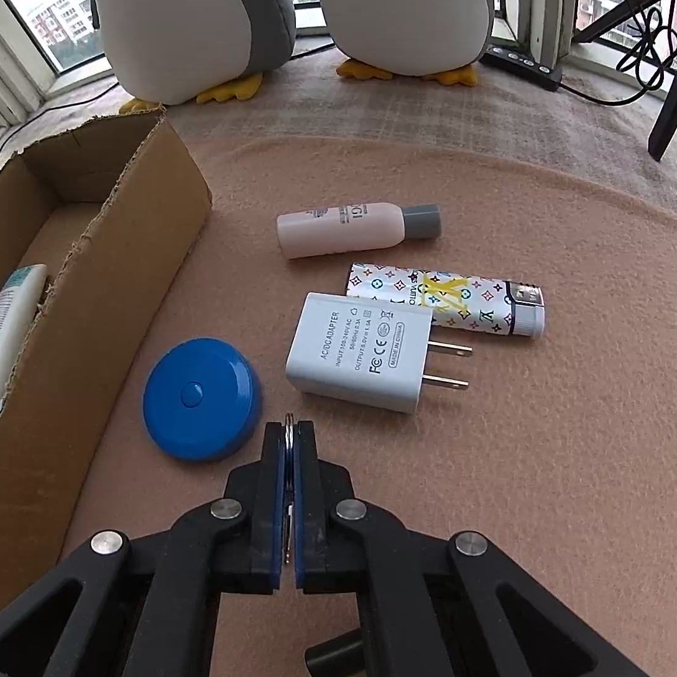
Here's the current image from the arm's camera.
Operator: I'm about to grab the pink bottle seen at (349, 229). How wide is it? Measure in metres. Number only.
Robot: 0.020
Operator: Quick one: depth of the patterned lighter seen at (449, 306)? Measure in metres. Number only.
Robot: 0.136
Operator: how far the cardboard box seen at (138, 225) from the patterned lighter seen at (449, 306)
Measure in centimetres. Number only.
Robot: 12.9
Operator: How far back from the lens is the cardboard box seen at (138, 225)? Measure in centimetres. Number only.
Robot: 14.8
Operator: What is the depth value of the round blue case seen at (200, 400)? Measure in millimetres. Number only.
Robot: 143
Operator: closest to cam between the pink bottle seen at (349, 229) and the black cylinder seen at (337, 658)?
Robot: black cylinder
